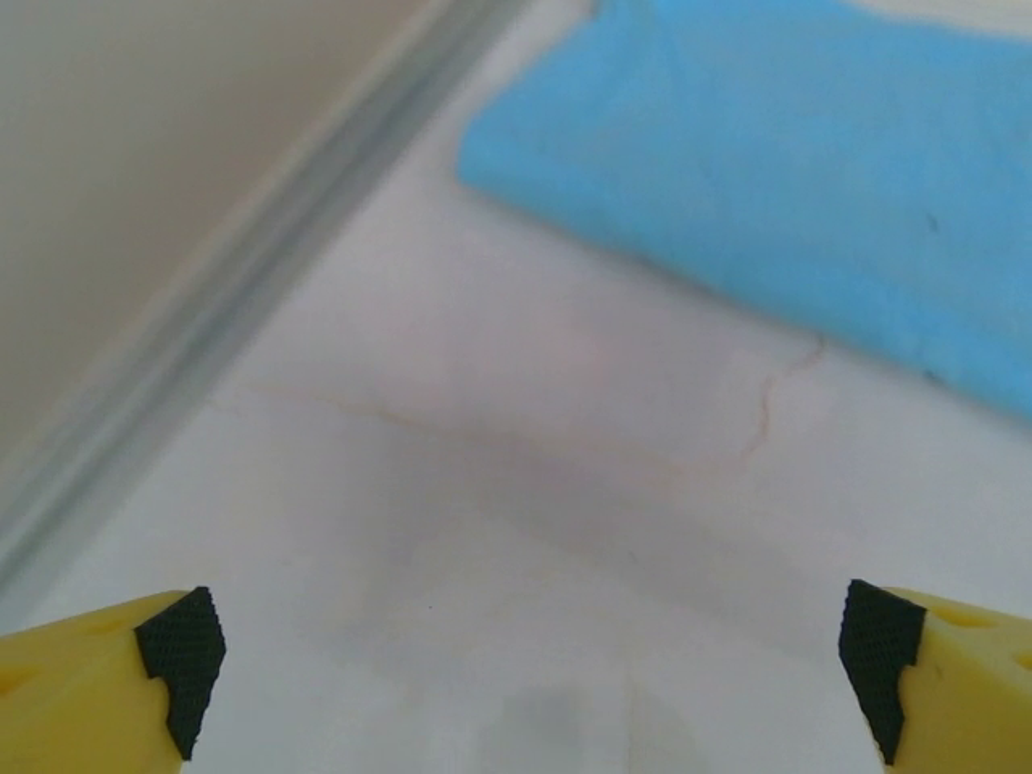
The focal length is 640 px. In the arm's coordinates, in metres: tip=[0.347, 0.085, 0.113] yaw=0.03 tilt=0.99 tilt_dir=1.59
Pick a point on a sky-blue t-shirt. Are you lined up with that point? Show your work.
Sky-blue t-shirt: at (774, 179)
Going straight down, the gripper lands at: (522, 689)
Error right in the image ~ 0.099 m
Error up in the image ~ 0.176 m
Image right, in the arm's axes = (cos(yaw), sin(yaw)) = (cos(0.03), sin(0.03)) = (1.000, 0.030)
Image up, in the arm's axes = (-sin(yaw), cos(yaw)) = (-0.030, 1.000)
Move = error right * image right + error up * image up = 0.099 * (1.000, 0.030) + 0.176 * (-0.030, 1.000) = (0.094, 0.179) m
Goal = tip + move = (0.347, 0.085) + (0.094, 0.179) = (0.441, 0.264) m
Length of the move = sqrt(0.094**2 + 0.179**2) = 0.202 m
Lined up (within 0.02 m)? 0.202 >= 0.02, so no
